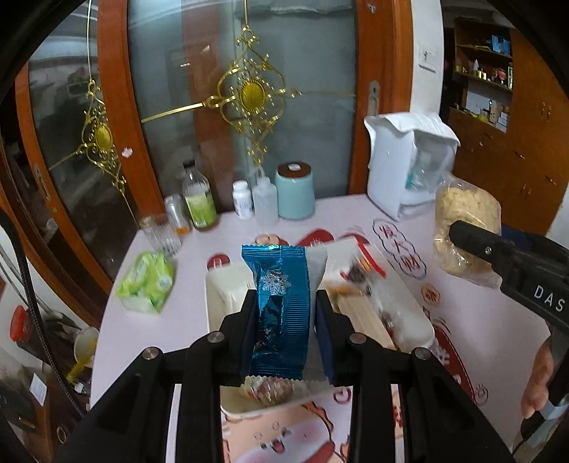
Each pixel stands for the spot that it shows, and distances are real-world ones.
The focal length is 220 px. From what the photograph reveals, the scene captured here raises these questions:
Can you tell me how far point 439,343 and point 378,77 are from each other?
67.4 centimetres

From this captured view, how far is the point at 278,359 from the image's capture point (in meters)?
0.09

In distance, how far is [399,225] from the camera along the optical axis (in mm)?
560

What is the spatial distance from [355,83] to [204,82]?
0.40 meters

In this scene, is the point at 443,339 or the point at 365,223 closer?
the point at 443,339

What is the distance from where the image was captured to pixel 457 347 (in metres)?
0.28

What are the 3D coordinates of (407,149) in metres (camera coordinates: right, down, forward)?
(0.293, -0.215, 0.421)

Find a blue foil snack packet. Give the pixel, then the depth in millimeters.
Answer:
[280,306], 105 millimeters

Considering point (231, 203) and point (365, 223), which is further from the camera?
point (231, 203)

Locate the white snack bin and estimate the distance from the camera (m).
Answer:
(227, 295), 0.400 m

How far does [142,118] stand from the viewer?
1.352ft

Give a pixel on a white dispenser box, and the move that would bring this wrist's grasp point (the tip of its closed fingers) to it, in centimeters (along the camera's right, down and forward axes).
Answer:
(408, 165), offset (30.2, -21.7, 31.0)

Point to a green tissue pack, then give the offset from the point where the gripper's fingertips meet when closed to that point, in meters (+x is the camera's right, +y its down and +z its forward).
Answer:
(147, 281), offset (-0.286, 0.049, 0.265)

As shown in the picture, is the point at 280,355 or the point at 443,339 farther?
the point at 443,339

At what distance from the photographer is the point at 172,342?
33.8 cm

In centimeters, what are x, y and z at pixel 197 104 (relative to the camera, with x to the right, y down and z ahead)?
(-21.3, -34.1, 43.8)

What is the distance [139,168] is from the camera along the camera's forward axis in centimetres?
47.9

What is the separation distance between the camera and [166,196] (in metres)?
0.57

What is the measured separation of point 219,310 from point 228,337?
0.974 ft

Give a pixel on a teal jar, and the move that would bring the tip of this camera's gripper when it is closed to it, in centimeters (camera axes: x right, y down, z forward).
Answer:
[294, 190], offset (3.0, -16.0, 39.8)

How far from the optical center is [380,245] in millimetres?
505

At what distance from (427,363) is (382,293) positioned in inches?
13.67
